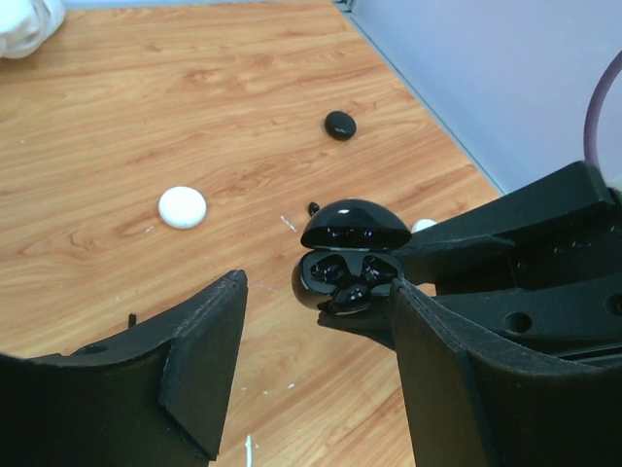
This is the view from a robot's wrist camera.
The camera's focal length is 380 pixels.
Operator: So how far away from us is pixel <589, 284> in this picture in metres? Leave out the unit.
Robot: 0.136
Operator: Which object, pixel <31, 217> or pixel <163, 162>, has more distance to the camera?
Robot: pixel <163, 162>
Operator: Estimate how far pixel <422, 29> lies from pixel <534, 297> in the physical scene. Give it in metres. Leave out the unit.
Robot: 0.743
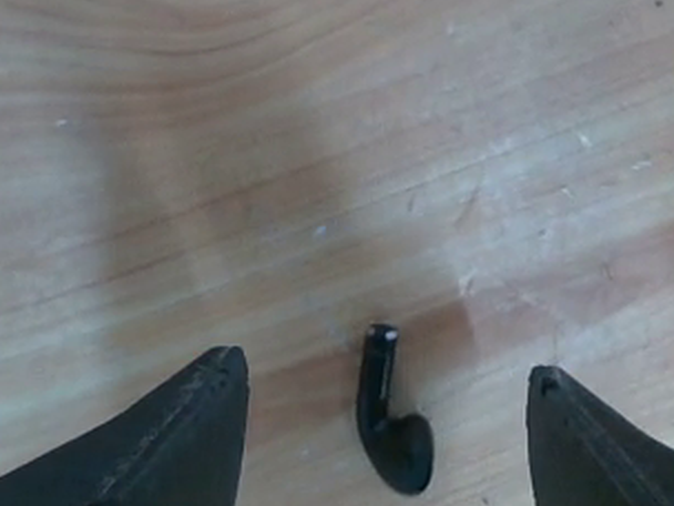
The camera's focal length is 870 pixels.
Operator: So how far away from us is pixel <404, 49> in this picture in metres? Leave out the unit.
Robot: 0.158
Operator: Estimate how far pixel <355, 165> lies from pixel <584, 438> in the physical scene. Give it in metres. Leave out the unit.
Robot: 0.075
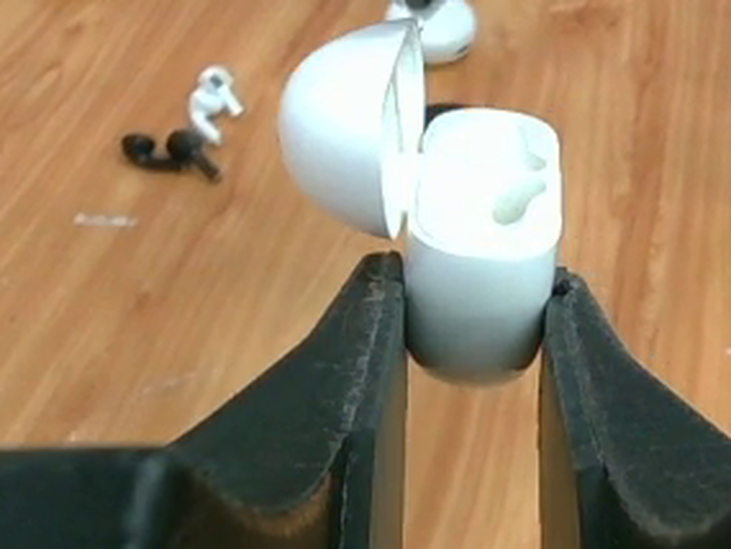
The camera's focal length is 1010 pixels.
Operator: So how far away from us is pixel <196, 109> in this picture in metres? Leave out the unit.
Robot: 0.488
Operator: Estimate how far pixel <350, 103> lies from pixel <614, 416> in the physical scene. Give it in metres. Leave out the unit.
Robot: 0.056
